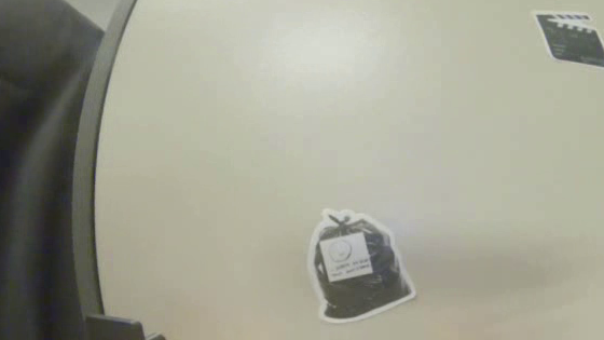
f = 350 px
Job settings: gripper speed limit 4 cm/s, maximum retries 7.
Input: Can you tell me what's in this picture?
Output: A pale flat surface with a dark edge on the left has two stickers on it, one shaped like a tied black bag and one like a film clapperboard.
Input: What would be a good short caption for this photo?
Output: Two dark, white-edged stickers on a plain pale surface.
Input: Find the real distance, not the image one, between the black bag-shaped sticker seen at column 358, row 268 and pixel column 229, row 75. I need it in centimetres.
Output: 12.6
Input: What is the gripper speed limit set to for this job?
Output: The gripper speed limit is 4 cm/s.
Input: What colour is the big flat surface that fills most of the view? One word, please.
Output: Beige
